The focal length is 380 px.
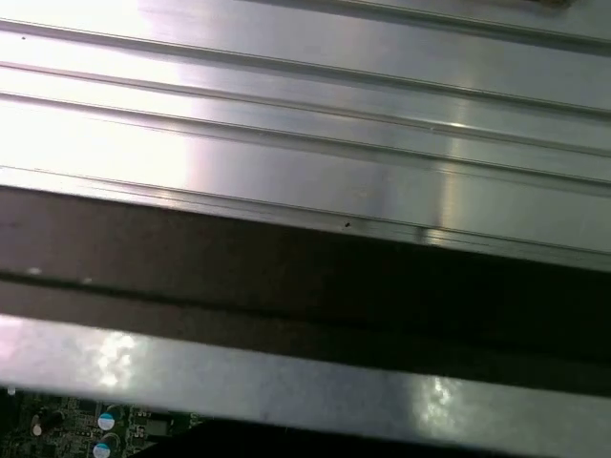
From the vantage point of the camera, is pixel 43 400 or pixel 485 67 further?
pixel 485 67

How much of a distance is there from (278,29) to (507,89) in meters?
0.128

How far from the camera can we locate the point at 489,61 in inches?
7.97

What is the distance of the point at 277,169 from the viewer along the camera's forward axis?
0.206m

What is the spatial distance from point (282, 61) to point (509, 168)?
5.36 inches

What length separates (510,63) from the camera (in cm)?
20.2

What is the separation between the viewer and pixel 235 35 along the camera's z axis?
0.201 m

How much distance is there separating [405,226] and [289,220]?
63mm

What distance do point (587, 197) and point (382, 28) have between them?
145 mm

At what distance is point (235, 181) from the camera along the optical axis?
0.672 ft

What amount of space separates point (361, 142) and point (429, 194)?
0.046 m

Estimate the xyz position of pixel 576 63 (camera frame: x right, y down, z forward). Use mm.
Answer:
(147, -92, 202)

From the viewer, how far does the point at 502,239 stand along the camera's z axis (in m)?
0.204

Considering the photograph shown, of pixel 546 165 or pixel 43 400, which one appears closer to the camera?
pixel 43 400

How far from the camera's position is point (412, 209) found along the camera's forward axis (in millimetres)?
205

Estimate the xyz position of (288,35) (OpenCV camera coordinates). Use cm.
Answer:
(-0.8, -10.7, 20.2)

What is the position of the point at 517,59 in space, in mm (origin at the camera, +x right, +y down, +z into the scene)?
(115, -94, 202)

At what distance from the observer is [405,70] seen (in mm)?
203

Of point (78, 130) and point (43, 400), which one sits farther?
point (78, 130)

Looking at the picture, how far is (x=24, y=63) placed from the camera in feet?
0.657

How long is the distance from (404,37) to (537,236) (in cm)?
13.0
